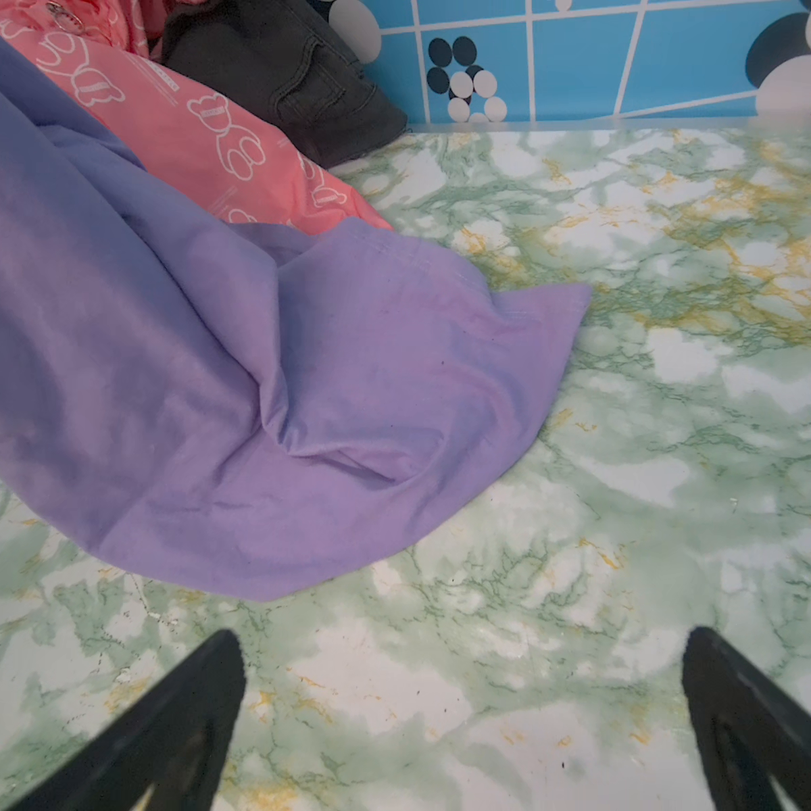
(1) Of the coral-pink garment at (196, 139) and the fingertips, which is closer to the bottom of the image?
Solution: The fingertips
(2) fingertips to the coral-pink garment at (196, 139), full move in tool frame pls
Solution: Left: 21.3 cm / up: 9.5 cm / forward: 37.1 cm
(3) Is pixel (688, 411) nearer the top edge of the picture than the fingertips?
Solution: Yes
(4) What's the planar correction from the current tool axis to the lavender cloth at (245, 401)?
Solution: Left: 14.1 cm / down: 5.8 cm
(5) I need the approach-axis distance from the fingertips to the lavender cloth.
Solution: Approx. 21.8 cm
